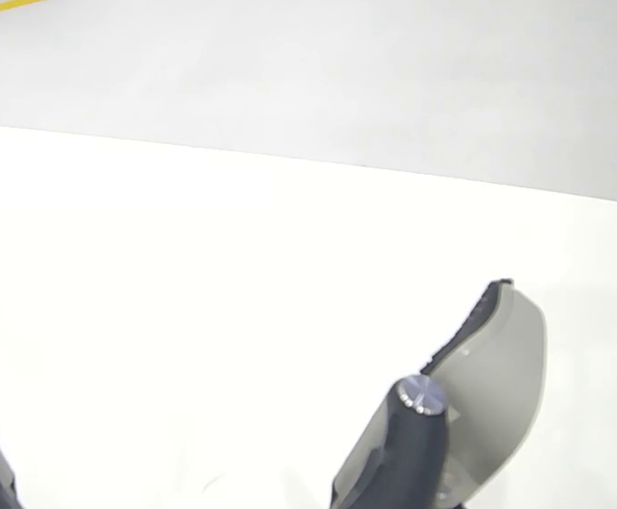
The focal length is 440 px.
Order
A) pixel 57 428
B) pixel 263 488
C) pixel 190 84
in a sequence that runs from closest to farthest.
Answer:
1. pixel 263 488
2. pixel 57 428
3. pixel 190 84

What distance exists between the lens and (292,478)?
0.312m

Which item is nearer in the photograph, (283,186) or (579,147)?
(283,186)

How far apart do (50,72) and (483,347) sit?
229.7cm

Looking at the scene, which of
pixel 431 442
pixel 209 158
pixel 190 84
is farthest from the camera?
pixel 190 84

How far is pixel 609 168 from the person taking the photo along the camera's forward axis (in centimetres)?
102.5

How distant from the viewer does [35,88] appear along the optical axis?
176.3cm

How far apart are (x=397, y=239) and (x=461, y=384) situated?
29.8cm

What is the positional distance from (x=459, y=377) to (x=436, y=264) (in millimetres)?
284

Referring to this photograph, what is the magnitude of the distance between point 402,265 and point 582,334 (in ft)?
0.405

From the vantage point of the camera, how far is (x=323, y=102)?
1.319 m

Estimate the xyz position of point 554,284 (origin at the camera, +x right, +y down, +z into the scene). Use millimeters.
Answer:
(166, 20, 334)

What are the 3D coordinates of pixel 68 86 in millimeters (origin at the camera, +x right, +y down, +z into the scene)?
(-1048, -756, 1705)

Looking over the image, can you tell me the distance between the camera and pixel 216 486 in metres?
0.319

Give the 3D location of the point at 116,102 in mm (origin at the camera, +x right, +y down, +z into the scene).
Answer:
(-751, -608, 1572)

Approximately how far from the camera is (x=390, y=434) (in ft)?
0.250

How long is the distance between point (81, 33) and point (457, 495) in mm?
2418

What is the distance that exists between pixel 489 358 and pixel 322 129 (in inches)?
49.06

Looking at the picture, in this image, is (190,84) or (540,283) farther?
(190,84)

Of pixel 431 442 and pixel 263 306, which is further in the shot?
pixel 263 306

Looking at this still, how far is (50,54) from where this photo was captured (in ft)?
6.188

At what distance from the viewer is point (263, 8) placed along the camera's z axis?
162.0 centimetres

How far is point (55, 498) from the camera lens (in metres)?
0.337
